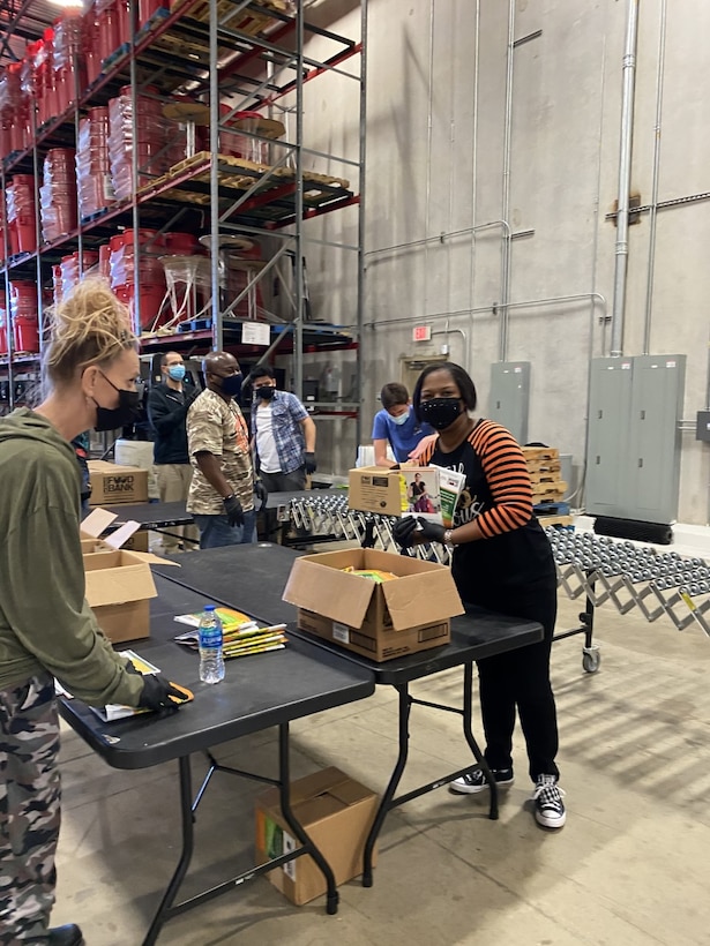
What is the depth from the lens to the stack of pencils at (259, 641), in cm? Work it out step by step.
Opposite edges: (223, 645), (285, 633)
Real size across the view ≈ 18.4 cm
Size in pixels = √((285 - 223)² + (645 - 633)²) = 63 px
Focal length ≈ 700 px
Depth = focal length · real size / size in pixels = 700 · 18.4 / 63 = 204.4 cm
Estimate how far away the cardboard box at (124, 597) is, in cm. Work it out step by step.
Opposite edges: (115, 550), (115, 645)
Real size across the view ≈ 27.5 cm
Size in pixels = 645 - 550 = 95 px
Depth = focal length · real size / size in pixels = 700 · 27.5 / 95 = 202.6 cm
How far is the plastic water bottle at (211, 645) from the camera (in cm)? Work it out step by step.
Opposite edges: (209, 605), (212, 685)
Real size across the view ≈ 20.5 cm
Size in pixels = √((212 - 209)² + (685 - 605)²) = 80 px
Depth = focal length · real size / size in pixels = 700 · 20.5 / 80 = 179.4 cm
